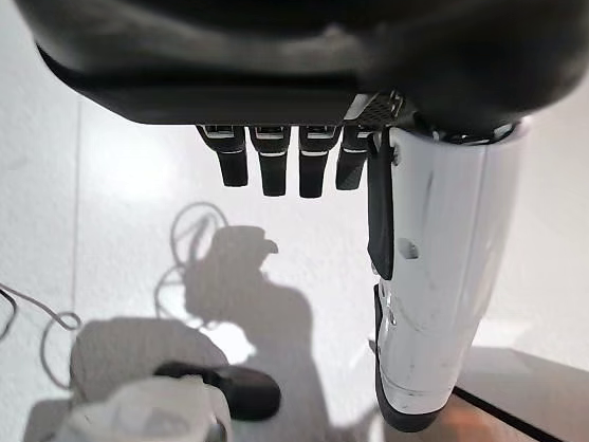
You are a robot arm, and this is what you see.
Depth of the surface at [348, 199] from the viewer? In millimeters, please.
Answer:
604mm
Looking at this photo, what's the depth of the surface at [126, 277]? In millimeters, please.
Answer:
508mm
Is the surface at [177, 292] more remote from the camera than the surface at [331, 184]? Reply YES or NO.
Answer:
NO
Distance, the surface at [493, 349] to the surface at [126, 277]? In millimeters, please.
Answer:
597mm
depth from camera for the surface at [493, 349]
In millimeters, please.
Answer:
575mm
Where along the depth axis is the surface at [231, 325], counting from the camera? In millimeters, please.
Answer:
514mm
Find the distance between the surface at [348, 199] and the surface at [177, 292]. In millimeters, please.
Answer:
319mm
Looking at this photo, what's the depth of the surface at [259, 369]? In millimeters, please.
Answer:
504mm
